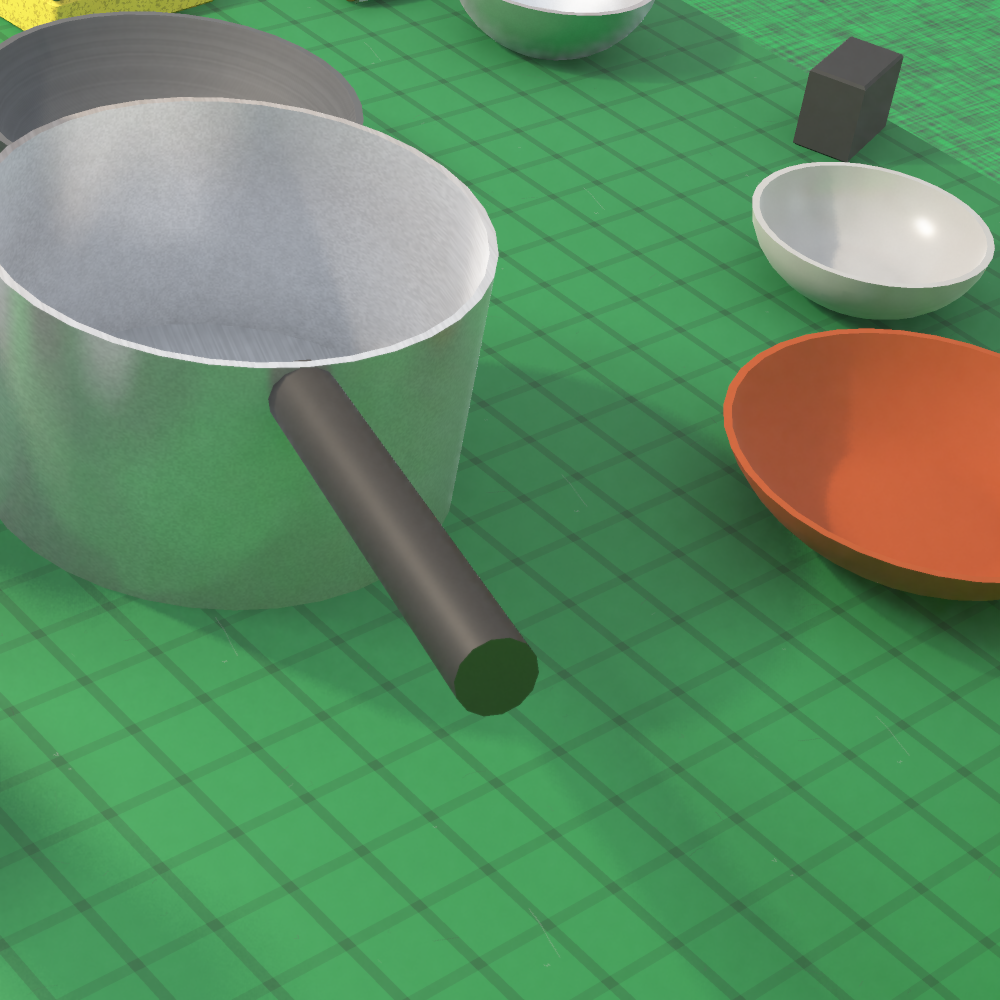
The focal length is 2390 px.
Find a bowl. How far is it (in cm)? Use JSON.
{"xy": [869, 239], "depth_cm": 100.6}
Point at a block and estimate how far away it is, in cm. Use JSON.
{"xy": [847, 99], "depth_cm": 105.8}
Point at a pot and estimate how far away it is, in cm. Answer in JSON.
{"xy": [217, 438], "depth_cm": 72.1}
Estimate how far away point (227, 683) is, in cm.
73.6
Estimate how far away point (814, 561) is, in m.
0.829
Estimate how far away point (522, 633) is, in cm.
77.5
